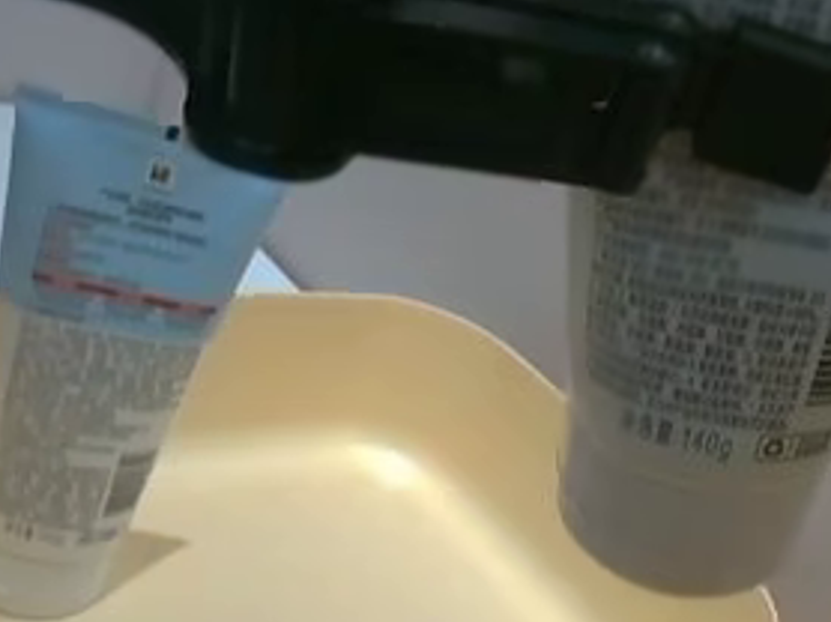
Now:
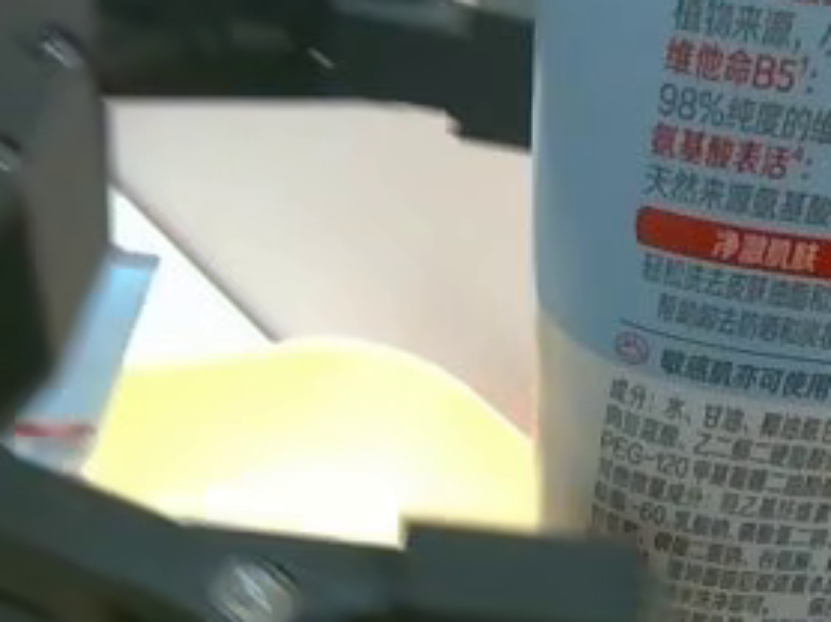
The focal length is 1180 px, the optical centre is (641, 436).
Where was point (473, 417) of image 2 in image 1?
[521, 376]
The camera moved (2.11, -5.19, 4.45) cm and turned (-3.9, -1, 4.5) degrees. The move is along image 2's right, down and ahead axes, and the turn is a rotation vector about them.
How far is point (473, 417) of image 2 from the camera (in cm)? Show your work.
Same point in image 1: (521, 376)
Lens distortion: small
Corrected for the turn = (521, 376) rotated by (3.9, 1, -4.5) degrees = (534, 304)
Disparity in y = 304 − 417 = -113 px
Pixels from centre = 304 − 436 = -132 px
Depth = (focal length × move down − pixels from centre × move ahead) ÷ disparity = (1180 × (-5.19) − (-132) × 4.45) ÷ (-113) = (-6124.2 − (-587.4)) ÷ (-113) = -5536.8 ÷ (-113) = 49.0 cm
